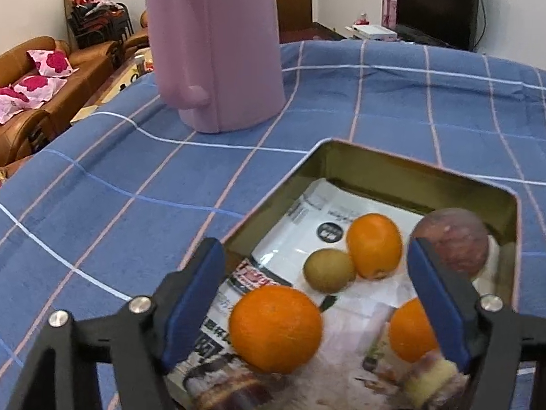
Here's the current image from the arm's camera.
### Which should a helper touch first if told to work through the objects from left to right in this photo, the large reddish-purple fruit seen at (455, 232) or the greenish fruit seen at (330, 271)?
the greenish fruit

### Using column numbers that increase to the right, is the column of the large reddish-purple fruit seen at (455, 232) the bigger number compared with the greenish fruit seen at (330, 271)?
yes

